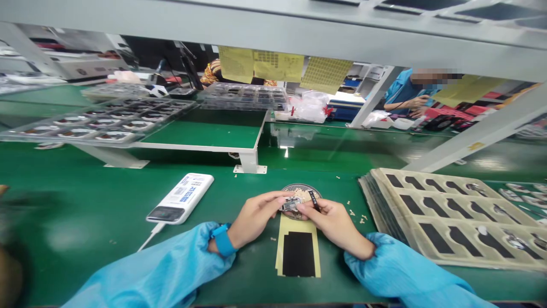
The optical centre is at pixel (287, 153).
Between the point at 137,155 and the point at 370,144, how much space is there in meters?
0.95

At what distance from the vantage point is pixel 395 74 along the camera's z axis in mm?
515

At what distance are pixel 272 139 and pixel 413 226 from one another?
28.80 inches

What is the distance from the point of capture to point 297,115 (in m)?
0.71

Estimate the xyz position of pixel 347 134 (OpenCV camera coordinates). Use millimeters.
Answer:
(358, -147, 792)

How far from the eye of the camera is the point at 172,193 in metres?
0.31

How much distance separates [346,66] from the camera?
494 millimetres

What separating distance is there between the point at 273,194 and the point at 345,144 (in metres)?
0.70

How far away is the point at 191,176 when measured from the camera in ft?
1.16

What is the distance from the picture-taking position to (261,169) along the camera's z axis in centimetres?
42.6

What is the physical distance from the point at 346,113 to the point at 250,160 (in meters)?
0.72

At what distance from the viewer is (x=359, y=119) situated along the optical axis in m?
0.71

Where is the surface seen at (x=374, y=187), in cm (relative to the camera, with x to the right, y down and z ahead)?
(23.0, 12.1, 34.9)

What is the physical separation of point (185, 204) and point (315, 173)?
36.4cm

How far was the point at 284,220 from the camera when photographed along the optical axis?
311 mm

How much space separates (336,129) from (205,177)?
739mm

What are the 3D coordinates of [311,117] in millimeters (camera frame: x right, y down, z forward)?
(130, -255, 725)

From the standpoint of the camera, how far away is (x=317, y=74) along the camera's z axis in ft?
1.69
